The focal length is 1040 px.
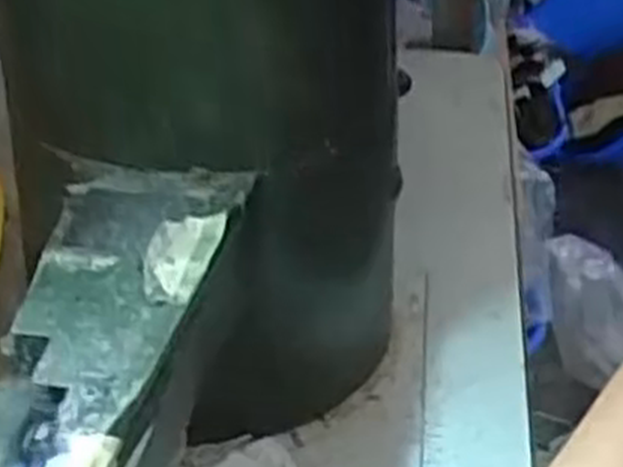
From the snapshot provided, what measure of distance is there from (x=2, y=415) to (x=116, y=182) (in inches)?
6.24

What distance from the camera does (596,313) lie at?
162.2cm

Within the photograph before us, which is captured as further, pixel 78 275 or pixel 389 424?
pixel 389 424

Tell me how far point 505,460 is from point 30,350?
30.7cm

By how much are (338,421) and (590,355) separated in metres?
1.098

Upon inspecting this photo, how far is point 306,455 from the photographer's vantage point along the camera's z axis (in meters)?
0.593

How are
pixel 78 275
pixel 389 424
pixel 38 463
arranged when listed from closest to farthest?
pixel 38 463 < pixel 78 275 < pixel 389 424

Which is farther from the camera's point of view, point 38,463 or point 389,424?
point 389,424

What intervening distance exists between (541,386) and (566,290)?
156mm

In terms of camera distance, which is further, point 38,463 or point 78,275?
point 78,275

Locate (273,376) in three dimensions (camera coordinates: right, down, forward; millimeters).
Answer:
(-23, 90, 652)

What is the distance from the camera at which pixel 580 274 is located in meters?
1.592

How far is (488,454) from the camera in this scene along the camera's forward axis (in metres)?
0.610

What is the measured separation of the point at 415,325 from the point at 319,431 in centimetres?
11.1

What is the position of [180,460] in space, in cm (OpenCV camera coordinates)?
(-7.4, 12.9, 59.2)

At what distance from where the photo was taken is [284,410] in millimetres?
663

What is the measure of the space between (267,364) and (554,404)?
1.057 meters

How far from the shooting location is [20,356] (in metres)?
0.420

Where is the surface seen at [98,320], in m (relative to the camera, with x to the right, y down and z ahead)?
(-0.086, 0.035, 0.421)

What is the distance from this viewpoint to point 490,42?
4.232ft

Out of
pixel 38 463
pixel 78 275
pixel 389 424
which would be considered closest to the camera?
pixel 38 463

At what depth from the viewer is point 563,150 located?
5.980ft

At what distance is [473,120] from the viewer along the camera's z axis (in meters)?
0.900
